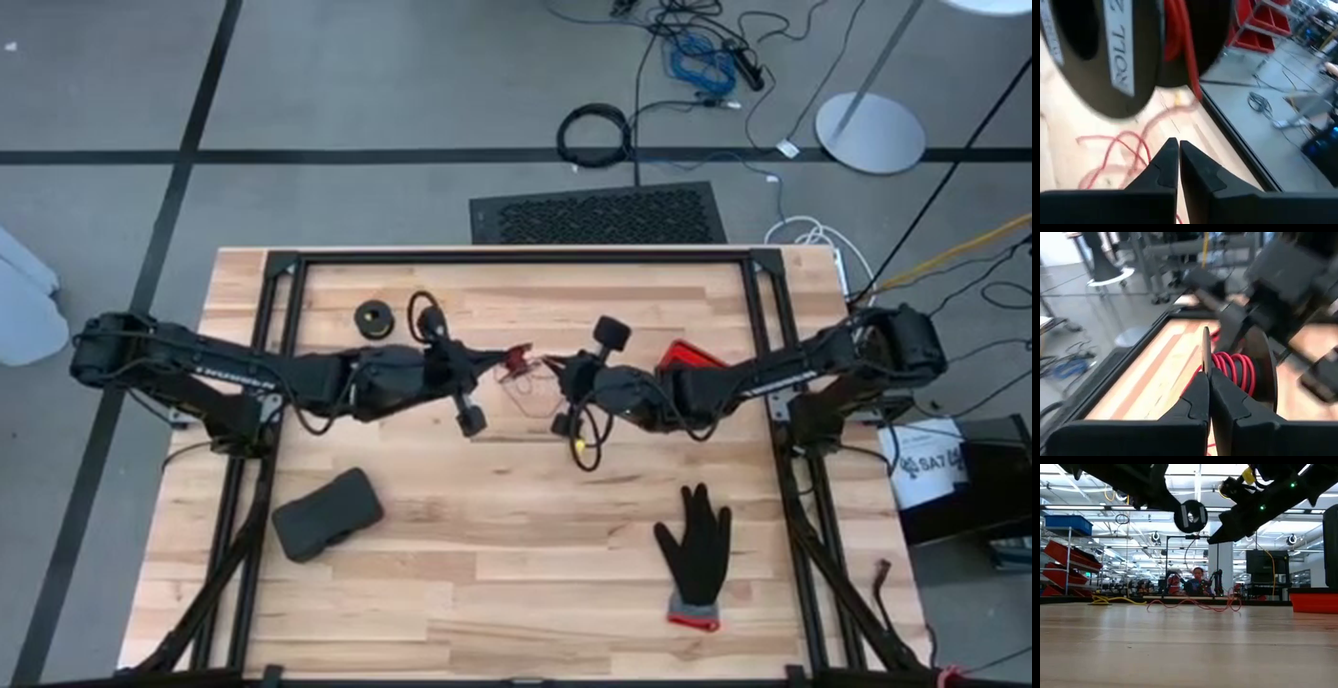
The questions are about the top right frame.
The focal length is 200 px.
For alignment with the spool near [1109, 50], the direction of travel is left.
